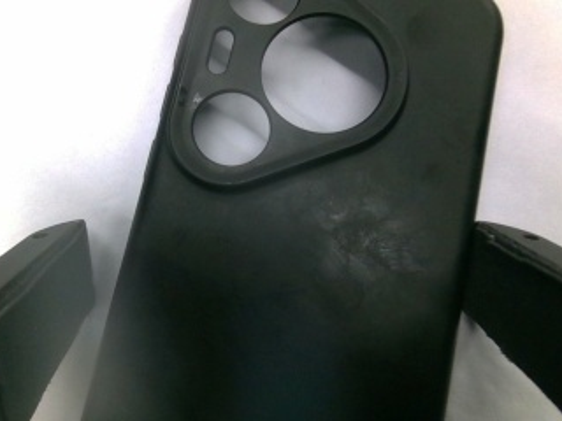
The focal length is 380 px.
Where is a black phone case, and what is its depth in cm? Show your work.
Location: (285, 311)
Edges: (144, 187), (468, 237)
Size in the image = √((468 - 144)² + (237 - 187)²) = 328 px
Physical size ≈ 6.8 cm
Distance = focal length · physical size / size in the image = 380 · 6.8 / 328 = 7.9 cm
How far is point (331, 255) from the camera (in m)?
0.08
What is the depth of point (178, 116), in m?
0.09
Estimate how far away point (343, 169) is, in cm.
8.7
